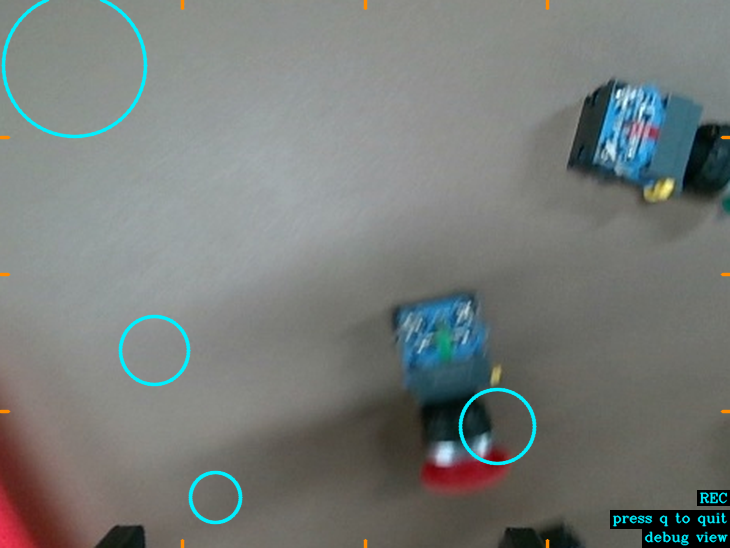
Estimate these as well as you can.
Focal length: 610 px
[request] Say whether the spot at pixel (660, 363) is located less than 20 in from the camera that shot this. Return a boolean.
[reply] true
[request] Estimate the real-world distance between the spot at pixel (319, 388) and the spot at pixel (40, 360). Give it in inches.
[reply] 4.7
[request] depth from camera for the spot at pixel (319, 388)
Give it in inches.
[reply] 10.5
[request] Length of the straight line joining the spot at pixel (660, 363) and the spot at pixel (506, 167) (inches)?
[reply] 4.5
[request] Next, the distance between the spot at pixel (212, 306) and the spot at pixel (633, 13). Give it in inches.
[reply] 8.7
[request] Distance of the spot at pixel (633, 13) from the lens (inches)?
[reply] 10.6
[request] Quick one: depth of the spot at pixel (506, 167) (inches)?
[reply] 10.5
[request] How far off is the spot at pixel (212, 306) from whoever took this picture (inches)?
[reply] 10.3
